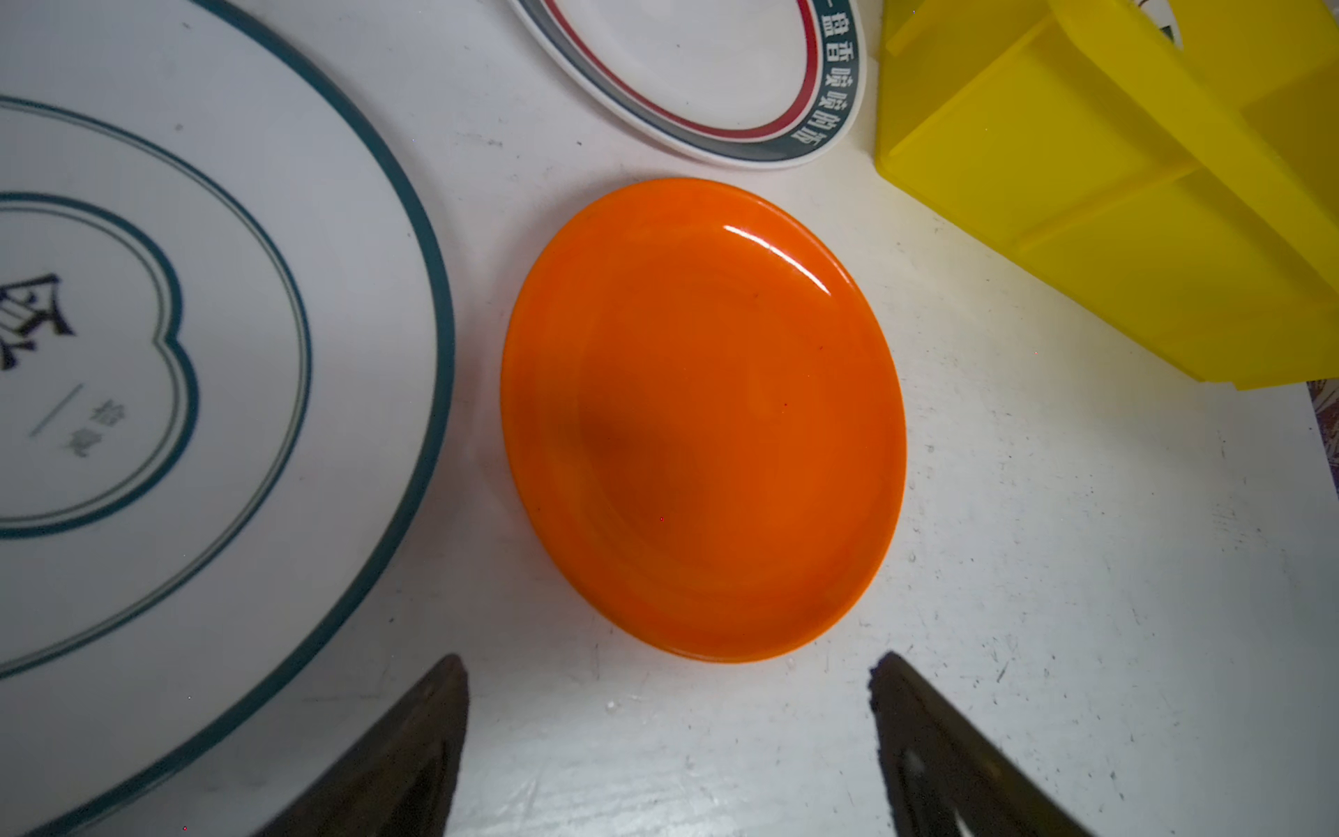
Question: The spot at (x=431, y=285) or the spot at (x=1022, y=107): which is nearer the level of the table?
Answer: the spot at (x=431, y=285)

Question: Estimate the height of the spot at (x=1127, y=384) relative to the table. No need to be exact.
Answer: about 0cm

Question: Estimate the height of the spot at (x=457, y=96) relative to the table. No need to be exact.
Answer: about 0cm

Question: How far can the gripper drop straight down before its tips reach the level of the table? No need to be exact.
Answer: about 5cm

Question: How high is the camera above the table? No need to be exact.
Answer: about 15cm

